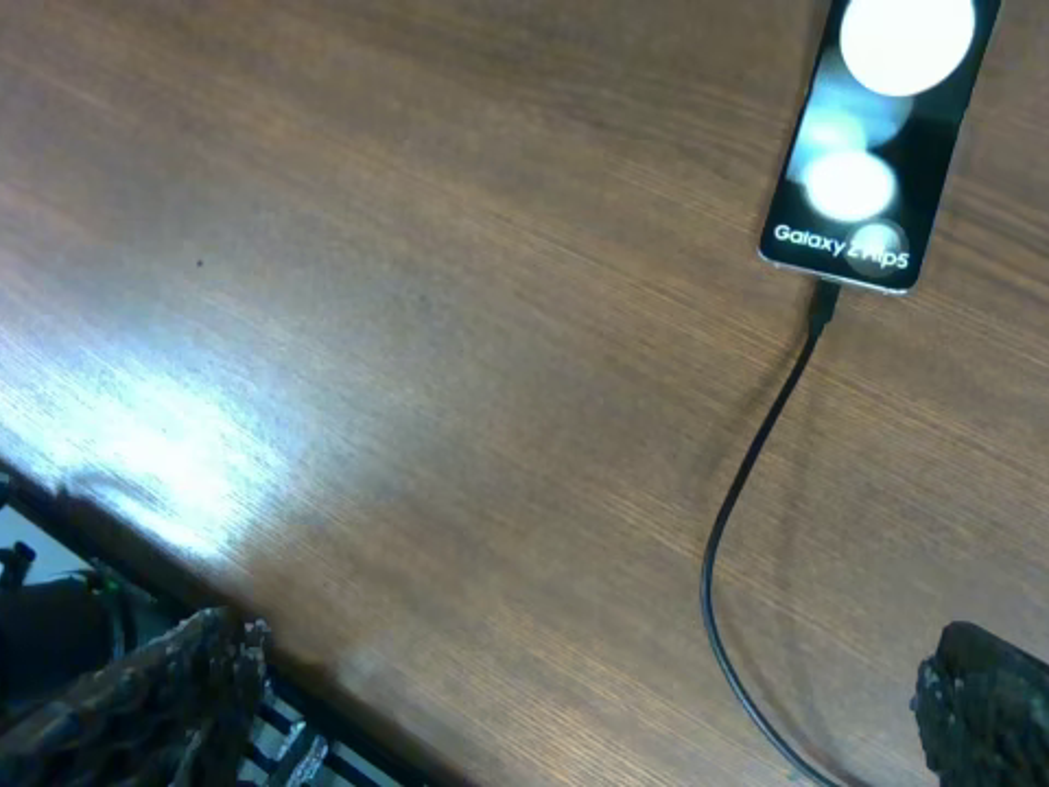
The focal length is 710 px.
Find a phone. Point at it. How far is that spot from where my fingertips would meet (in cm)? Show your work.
Where the fingertips would meet: at (595, 652), depth ≈ 9.5 cm
Phone: at (849, 228), depth ≈ 32.3 cm
Ahead = object depth − fingertip depth = 32.3 − 9.5 = 22.8 cm
Right of the fingertips ≈ 11.5 cm
Down from the fingertips ≈ -11.0 cm
Distance = √(ahead² + right² + down²) = √(22.8² + 11.5² + (-11.0)²) = 27.8 cm
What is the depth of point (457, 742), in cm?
33.8
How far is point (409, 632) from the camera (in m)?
0.349
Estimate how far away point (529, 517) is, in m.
0.344
